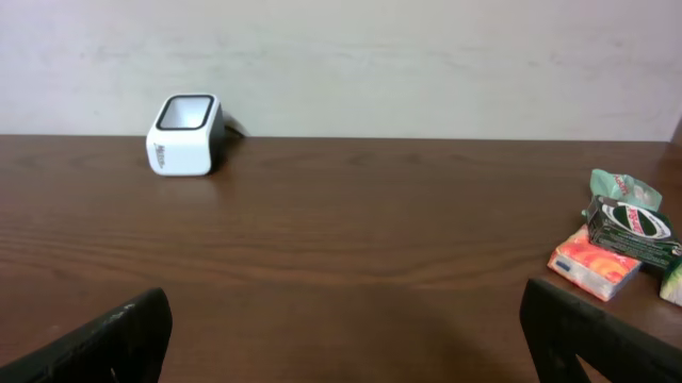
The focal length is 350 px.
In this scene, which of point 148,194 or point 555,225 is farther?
point 148,194

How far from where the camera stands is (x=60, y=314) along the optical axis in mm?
298

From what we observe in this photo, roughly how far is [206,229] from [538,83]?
54.5 cm

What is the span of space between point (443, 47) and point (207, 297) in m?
0.477

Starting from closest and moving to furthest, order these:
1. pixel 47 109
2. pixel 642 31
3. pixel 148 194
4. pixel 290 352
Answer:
pixel 290 352
pixel 148 194
pixel 642 31
pixel 47 109

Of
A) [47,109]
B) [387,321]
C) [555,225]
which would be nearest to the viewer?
[387,321]

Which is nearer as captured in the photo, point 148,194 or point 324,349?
point 324,349

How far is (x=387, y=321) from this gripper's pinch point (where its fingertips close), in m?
0.209

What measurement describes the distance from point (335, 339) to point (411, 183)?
0.265m

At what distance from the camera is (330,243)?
374 millimetres

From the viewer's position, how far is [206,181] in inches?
19.25

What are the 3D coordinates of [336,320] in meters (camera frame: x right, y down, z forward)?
(-0.001, 0.109, 0.287)

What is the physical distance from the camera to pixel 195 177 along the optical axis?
501 mm

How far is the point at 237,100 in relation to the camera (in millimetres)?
589

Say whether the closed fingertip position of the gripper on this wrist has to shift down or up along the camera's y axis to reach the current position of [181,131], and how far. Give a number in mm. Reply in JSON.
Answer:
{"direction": "up", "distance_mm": 115}

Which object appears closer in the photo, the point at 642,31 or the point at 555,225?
the point at 555,225

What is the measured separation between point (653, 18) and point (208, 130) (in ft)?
2.165

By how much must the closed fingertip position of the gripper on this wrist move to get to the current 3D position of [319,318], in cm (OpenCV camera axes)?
(-1.6, 7.3, 19.5)

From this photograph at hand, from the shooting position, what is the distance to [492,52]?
532 mm

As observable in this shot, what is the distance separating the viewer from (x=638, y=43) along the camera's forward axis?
515 mm

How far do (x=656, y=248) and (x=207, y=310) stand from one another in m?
0.403

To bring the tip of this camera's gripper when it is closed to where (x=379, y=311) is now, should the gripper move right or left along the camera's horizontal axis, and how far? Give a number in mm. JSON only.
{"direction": "right", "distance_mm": 36}

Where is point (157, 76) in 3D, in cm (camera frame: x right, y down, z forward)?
(-30.1, -19.0, 57.2)

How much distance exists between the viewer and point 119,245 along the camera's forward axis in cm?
37.4

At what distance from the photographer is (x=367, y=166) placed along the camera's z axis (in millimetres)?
522

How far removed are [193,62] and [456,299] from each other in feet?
1.709

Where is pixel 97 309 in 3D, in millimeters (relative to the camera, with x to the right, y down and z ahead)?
(-211, 105, 301)
